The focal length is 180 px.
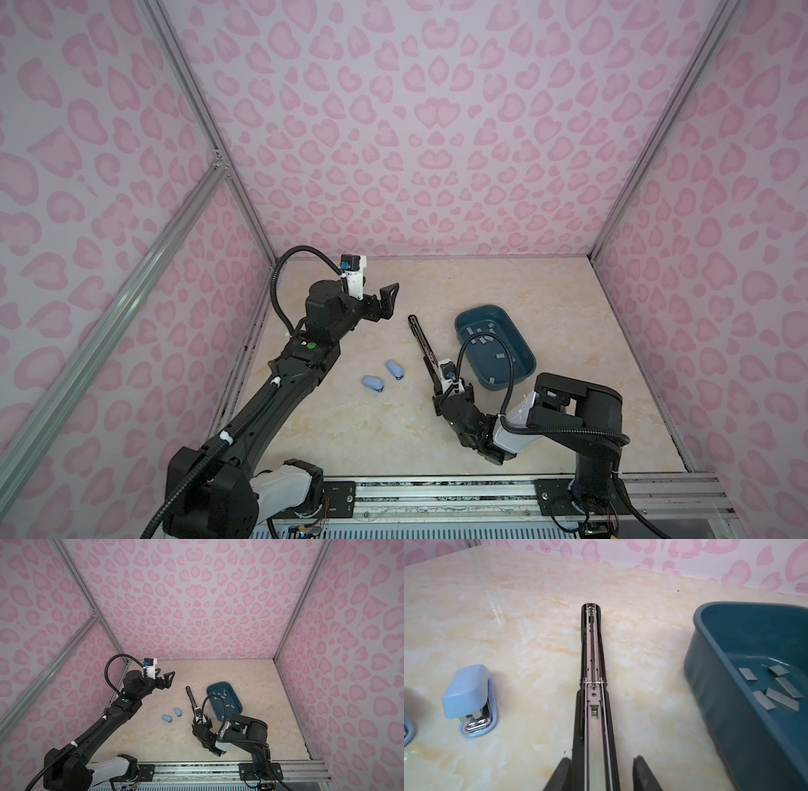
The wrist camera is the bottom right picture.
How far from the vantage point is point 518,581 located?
0.364 m

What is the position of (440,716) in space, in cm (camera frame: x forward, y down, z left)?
(15.5, 4.3, 14.9)

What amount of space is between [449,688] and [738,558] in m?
0.579

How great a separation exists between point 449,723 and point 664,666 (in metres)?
0.223

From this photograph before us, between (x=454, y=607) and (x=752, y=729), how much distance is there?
392 mm

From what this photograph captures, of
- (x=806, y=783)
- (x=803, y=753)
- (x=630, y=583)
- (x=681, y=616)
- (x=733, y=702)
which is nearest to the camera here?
(x=806, y=783)

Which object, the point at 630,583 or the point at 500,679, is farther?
the point at 630,583

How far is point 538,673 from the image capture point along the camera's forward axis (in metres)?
0.198

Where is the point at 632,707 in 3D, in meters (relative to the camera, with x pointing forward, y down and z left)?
(0.176, 0.039, -0.026)

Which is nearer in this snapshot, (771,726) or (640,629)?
(771,726)

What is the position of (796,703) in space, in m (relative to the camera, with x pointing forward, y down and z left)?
(0.183, 0.036, -0.189)

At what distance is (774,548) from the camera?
401mm

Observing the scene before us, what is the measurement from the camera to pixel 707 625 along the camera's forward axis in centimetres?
20.1

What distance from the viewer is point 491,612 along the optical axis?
0.908 feet

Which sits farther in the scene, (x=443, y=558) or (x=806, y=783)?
(x=443, y=558)

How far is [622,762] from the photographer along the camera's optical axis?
5.54 inches

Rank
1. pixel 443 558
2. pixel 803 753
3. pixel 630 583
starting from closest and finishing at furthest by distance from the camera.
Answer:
pixel 803 753 → pixel 630 583 → pixel 443 558

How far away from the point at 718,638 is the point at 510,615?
0.963 feet

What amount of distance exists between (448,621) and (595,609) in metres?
0.216

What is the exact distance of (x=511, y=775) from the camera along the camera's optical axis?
0.128m

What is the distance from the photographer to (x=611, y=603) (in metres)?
0.324

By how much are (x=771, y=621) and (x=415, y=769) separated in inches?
14.03

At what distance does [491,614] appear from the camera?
0.898ft
